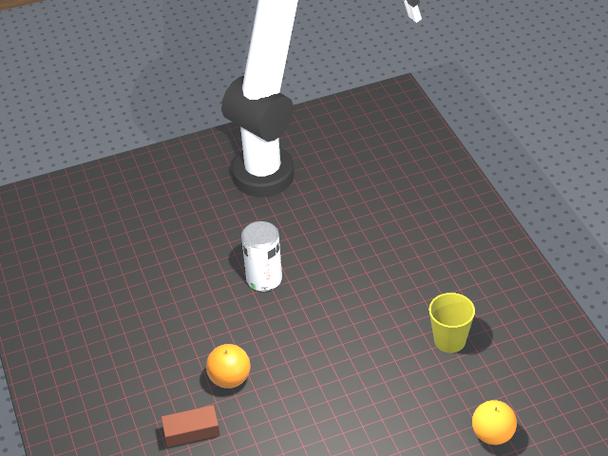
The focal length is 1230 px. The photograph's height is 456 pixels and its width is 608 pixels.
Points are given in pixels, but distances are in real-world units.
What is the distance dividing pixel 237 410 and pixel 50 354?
0.359 meters

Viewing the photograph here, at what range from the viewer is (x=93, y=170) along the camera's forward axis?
2483 millimetres

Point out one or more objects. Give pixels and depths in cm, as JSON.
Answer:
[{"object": "can", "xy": [261, 256], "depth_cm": 216.1}, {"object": "cup", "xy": [451, 321], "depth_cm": 213.6}]

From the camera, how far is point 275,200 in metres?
2.398

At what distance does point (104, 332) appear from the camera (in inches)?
85.85

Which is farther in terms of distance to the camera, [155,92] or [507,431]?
[155,92]

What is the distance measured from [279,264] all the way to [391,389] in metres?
0.316

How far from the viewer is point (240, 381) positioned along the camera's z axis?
205.2 cm

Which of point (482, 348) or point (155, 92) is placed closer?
point (482, 348)

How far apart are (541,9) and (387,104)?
5.334ft

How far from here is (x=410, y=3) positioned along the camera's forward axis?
8.365ft

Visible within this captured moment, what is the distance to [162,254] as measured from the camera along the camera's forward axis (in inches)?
90.93

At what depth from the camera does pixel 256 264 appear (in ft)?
7.146

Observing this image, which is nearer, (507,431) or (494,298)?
(507,431)

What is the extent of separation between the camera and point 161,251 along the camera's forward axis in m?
2.315

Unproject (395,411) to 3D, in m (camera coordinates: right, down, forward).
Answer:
(0.152, 0.305, 2.032)

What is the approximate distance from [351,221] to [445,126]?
0.336 meters

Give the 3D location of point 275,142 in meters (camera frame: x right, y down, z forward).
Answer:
(-0.056, -0.164, 2.358)
